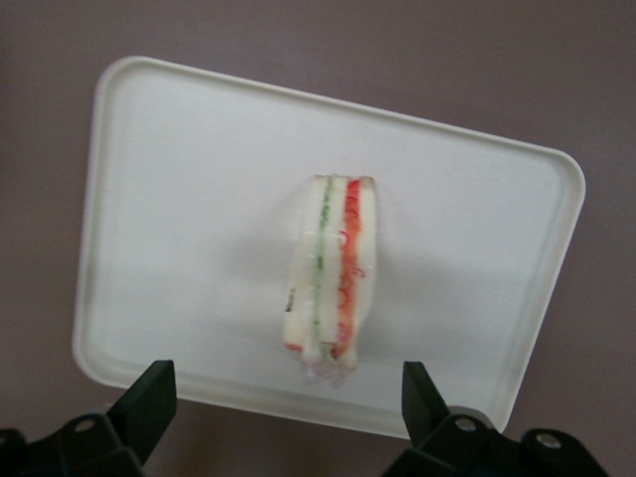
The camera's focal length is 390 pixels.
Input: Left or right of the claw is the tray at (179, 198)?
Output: left
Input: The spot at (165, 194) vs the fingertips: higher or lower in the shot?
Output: higher
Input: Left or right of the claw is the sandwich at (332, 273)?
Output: right
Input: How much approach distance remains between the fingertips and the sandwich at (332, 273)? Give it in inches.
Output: 3.7 inches
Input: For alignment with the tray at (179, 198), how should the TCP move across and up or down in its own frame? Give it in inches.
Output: 3.9 inches to the left / 2.5 inches up
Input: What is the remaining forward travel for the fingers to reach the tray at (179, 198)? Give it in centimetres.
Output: 15.5 centimetres
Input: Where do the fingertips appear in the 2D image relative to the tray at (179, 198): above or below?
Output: below
